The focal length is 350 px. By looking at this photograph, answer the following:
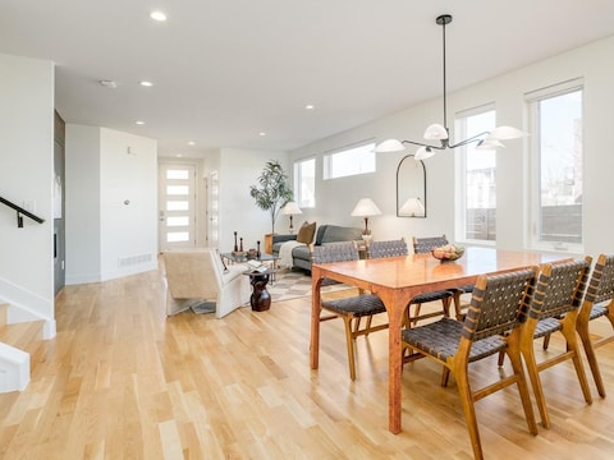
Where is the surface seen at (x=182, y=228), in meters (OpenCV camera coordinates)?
(-3.32, -0.08, 10.01)

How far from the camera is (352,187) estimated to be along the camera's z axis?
641 centimetres

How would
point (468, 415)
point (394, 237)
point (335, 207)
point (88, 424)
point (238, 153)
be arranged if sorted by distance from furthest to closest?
point (238, 153), point (335, 207), point (394, 237), point (88, 424), point (468, 415)

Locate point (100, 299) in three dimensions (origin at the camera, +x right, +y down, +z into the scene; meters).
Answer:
(-2.66, 0.89, 4.97)

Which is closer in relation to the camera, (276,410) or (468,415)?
(468,415)

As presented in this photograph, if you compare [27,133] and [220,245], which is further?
[220,245]

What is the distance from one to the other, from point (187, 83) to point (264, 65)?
1069 mm

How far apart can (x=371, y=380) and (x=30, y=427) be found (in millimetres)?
1936

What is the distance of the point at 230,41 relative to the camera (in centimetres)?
304

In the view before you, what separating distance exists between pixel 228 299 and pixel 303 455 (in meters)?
2.53

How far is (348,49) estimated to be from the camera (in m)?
3.10

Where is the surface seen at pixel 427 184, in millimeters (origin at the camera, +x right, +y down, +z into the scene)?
(1650, -623, 4644)

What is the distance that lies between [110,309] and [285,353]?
260 centimetres

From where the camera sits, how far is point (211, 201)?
30.9 feet

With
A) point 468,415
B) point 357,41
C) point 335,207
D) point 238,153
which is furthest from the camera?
point 238,153

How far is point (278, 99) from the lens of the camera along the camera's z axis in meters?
4.62

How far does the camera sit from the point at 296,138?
7.20m

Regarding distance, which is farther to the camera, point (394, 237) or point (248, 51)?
point (394, 237)

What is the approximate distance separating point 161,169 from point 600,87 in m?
9.57

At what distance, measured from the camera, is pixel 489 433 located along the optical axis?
70.5 inches

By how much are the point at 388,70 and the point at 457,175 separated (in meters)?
1.57

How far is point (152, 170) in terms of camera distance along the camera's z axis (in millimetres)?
7308

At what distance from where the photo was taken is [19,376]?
2.51m
